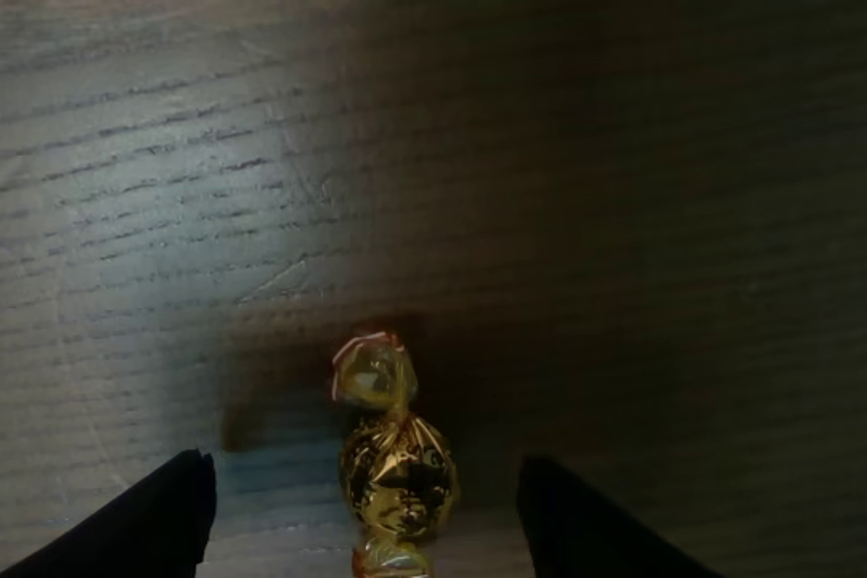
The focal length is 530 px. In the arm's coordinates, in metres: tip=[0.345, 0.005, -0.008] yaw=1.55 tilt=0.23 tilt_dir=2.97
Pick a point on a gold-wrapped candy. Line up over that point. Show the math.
Gold-wrapped candy: pixel (395, 463)
Where the gripper would land: (374, 455)
Offset right in the picture ≈ 0.004 m
Offset up in the picture ≈ 0.002 m
Picture right, in the arm's axes = (cos(yaw), sin(yaw)) = (cos(1.55), sin(1.55)) = (0.021, 1.000)
Picture up, in the arm's axes = (-sin(yaw), cos(yaw)) = (-1.000, 0.021)
Move = offset right * picture right + offset up * picture up = 0.004 * (0.021, 1.000) + 0.002 * (-1.000, 0.021) = (-0.002, 0.004) m
Target = tip + move = (0.345, 0.005) + (-0.002, 0.004) = (0.343, 0.009) m
Distance to move = sqrt((-0.002)^2 + 0.004^2) = 0.004 m
Already lined up (within 0.02 m)? 0.004 < 0.02, so yes
